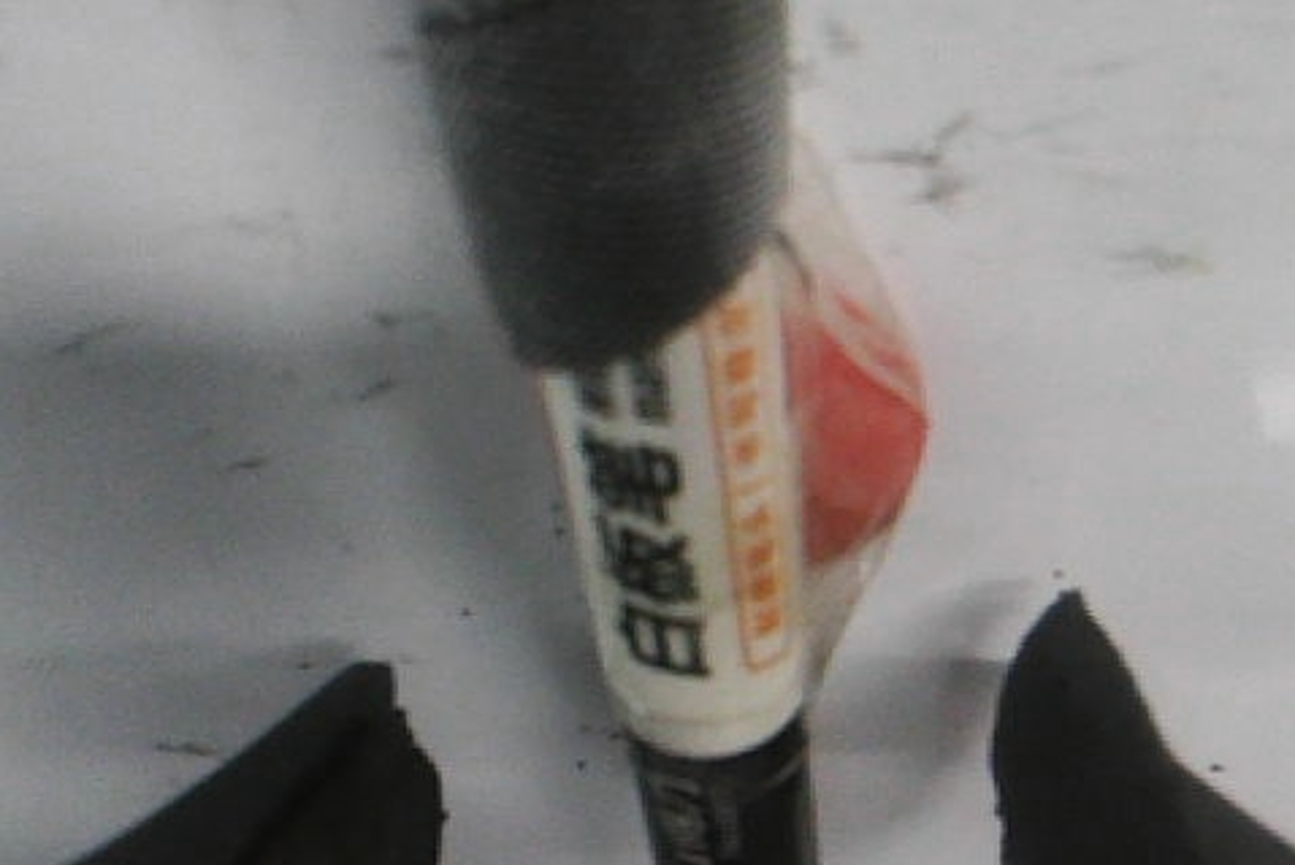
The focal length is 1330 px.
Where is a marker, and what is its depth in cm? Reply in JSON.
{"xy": [675, 435], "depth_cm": 8.0}
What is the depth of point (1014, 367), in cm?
11.0
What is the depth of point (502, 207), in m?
0.07
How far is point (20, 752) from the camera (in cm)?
14.6
